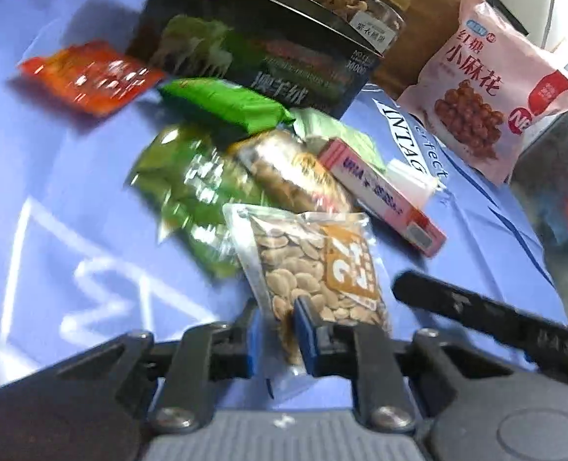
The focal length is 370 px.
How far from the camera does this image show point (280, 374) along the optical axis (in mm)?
142

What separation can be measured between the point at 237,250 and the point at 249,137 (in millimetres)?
87

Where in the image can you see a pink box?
[378,193]

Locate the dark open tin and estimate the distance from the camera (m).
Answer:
(254, 46), 0.246 m

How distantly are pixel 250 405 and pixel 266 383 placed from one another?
1.2 centimetres

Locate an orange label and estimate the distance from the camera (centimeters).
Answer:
(351, 267), 17.6 centimeters

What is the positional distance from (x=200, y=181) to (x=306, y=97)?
0.157 metres

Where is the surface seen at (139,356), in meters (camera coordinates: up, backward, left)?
(-0.030, -0.080, 0.034)

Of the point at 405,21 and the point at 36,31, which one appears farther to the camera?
the point at 405,21

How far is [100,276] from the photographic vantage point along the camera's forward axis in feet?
0.427

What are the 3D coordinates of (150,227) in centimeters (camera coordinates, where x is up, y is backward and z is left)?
(0.1, -15.7, 5.9)

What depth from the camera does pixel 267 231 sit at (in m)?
0.167

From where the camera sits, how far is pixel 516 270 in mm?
367

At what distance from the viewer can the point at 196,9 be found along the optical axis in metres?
0.212

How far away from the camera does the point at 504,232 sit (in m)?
0.411

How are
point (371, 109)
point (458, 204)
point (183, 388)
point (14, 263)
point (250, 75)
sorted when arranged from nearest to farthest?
point (183, 388)
point (14, 263)
point (250, 75)
point (458, 204)
point (371, 109)

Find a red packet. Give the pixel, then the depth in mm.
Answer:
(92,76), 183 mm

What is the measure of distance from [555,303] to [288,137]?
45.6cm

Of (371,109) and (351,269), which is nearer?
(351,269)

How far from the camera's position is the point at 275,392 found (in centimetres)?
14.0

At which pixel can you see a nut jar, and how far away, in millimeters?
(367,12), 348 millimeters

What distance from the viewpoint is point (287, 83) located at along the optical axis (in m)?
0.279

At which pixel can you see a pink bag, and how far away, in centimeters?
[486, 80], 42.2 centimeters
